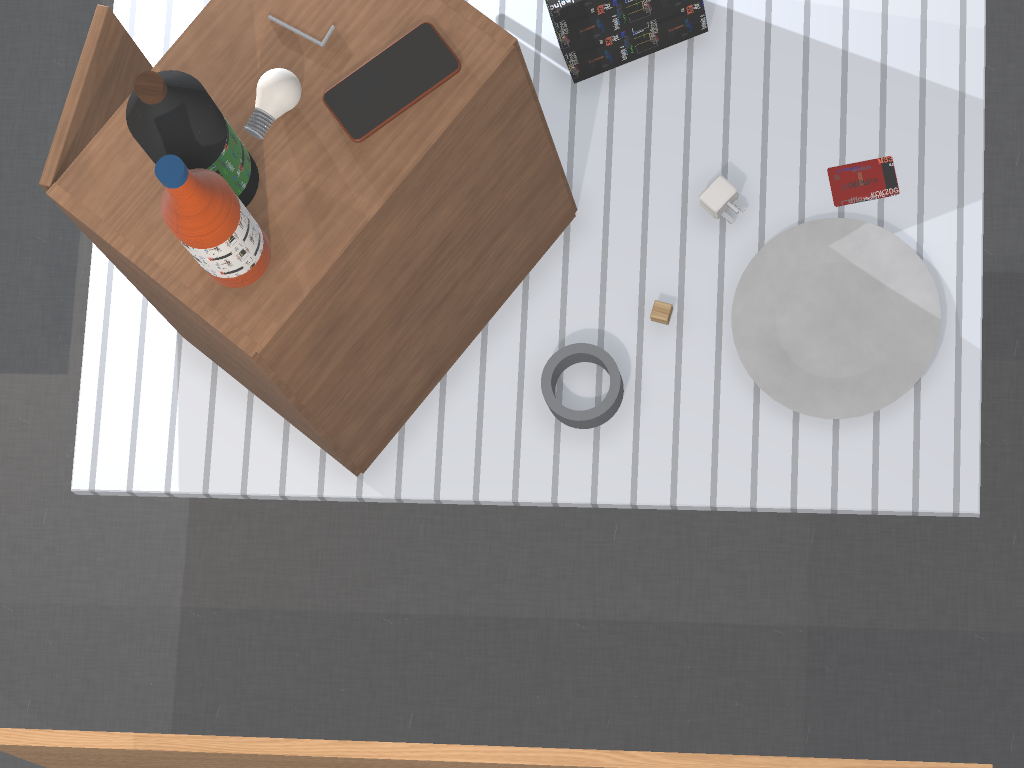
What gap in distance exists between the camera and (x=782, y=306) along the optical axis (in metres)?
3.625

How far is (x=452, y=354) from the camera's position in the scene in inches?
143.07

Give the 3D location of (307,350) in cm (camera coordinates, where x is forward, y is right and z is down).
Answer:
(316.0, -23.0, -3.8)

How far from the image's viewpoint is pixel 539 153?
339.6cm

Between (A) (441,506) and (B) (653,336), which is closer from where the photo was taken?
(B) (653,336)

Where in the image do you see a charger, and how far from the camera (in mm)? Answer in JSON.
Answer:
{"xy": [720, 199], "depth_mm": 3633}

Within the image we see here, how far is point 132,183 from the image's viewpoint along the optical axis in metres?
3.101

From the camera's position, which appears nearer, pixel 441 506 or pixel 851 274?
pixel 851 274

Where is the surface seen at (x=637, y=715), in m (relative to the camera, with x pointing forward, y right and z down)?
(4.447, 0.198, 0.524)

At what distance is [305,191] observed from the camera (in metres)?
3.073

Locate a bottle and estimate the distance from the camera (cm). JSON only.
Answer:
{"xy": [212, 223], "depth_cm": 286.6}

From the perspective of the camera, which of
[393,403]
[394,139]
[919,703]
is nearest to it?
[394,139]

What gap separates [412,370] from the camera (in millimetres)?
3535

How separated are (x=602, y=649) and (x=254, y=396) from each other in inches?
39.74

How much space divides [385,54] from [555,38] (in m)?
0.701

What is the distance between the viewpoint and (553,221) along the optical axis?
142.73 inches

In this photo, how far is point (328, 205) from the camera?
3.066 m

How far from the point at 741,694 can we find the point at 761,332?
991 mm

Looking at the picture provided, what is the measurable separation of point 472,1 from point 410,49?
0.714 meters
